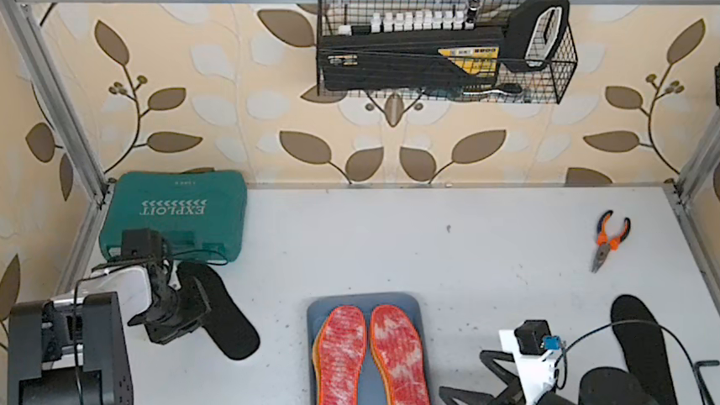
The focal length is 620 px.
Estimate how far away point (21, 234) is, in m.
1.018
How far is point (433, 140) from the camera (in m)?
1.184
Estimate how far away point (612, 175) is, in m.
1.250
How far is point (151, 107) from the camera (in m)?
1.122
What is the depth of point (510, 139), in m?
1.182
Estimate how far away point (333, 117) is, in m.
1.139
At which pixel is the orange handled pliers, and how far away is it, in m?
(605, 242), 1.128 m
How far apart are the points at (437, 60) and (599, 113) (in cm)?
43.4
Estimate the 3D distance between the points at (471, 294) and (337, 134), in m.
0.388
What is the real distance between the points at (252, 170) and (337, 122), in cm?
21.9
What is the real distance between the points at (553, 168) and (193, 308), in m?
0.749
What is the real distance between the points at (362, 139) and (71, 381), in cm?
75.5
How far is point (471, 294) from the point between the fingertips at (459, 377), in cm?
32.4
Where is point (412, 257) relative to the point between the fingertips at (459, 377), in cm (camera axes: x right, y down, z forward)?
-2.4, -14.3, 35.7
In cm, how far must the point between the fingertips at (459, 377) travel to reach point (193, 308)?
41.0
